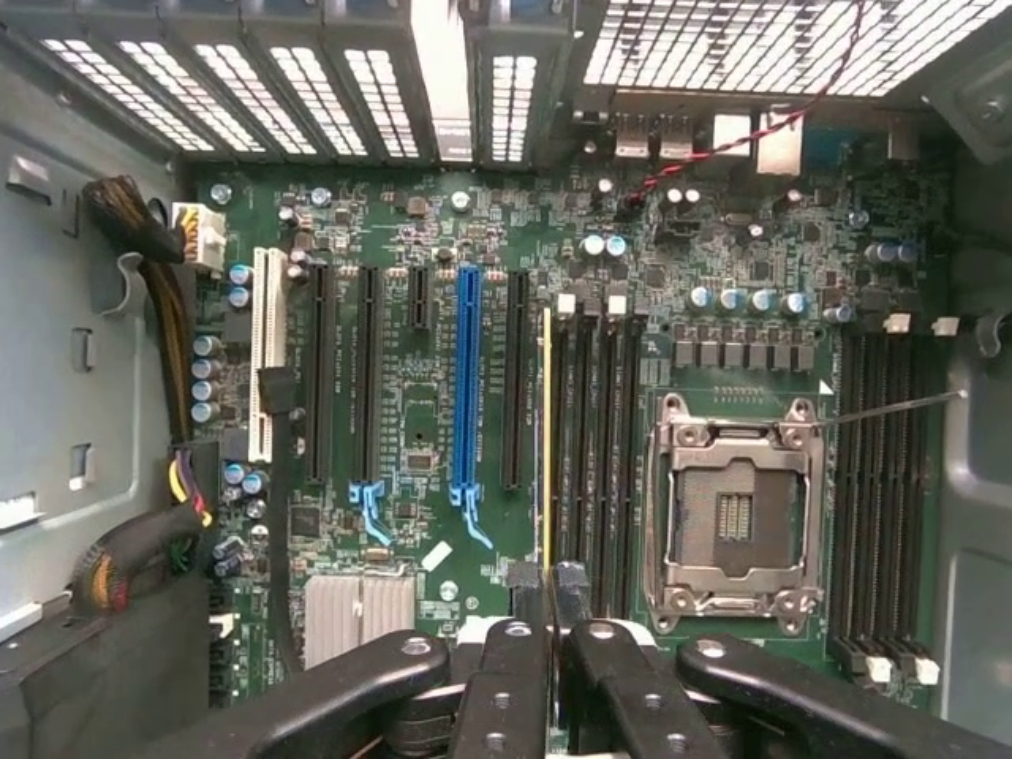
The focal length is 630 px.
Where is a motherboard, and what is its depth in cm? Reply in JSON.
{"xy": [563, 367], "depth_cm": 26.2}
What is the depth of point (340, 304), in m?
0.26
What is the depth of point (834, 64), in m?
0.20
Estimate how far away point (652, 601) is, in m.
0.26
